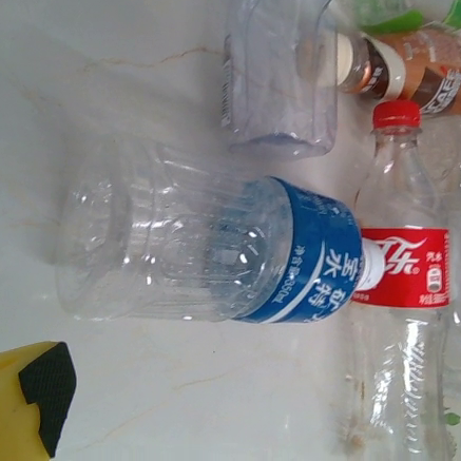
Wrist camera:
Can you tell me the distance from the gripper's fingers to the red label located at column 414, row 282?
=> About 0.161 meters
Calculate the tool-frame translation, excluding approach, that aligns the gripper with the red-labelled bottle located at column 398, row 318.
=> Right 0.071 meters, down 0.088 meters
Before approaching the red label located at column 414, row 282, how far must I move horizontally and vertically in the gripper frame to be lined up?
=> Right 0.078 meters, down 0.067 meters
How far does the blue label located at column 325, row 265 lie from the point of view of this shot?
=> About 0.173 meters
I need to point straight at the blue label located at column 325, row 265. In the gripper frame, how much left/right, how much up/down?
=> Right 0.021 meters, down 0.025 meters
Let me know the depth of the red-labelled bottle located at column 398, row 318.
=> About 0.238 meters
